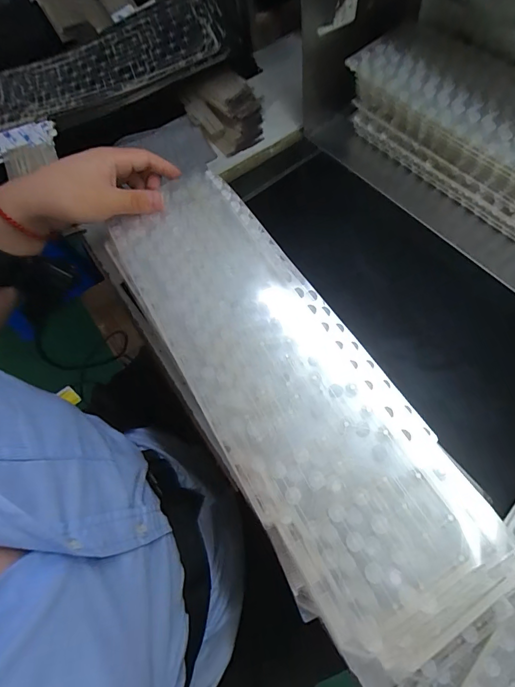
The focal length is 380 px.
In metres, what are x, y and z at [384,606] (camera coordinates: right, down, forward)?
(0.074, 0.152, 0.218)

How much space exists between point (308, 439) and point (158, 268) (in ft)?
0.66

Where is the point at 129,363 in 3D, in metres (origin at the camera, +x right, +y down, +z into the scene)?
(-0.221, 0.034, 0.665)

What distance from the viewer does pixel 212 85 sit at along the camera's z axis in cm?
48.1

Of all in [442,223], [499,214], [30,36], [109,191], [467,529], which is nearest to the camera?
[467,529]

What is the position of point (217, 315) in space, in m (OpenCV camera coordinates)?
(-0.033, -0.024, 0.315)

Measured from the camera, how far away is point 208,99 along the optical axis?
494 millimetres

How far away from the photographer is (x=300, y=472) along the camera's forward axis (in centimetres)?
25.9

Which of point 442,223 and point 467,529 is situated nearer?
point 467,529

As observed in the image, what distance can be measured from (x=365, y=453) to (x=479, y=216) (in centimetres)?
34.5

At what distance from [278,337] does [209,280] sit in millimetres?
84

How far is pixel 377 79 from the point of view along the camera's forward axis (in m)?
0.42

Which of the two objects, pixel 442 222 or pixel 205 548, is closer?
pixel 205 548

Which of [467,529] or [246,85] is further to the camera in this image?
[246,85]

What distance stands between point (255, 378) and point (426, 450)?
13.0cm

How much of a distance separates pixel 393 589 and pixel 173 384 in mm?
263

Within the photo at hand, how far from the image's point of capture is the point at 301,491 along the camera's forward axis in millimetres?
255

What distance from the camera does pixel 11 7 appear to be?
1.897 ft

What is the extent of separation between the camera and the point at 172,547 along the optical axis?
35.3cm

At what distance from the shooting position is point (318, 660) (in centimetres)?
48.6

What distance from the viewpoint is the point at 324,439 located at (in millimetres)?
263

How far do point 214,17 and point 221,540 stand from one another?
63.2 cm

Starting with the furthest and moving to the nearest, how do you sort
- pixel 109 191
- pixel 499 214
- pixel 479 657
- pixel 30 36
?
pixel 30 36
pixel 499 214
pixel 109 191
pixel 479 657
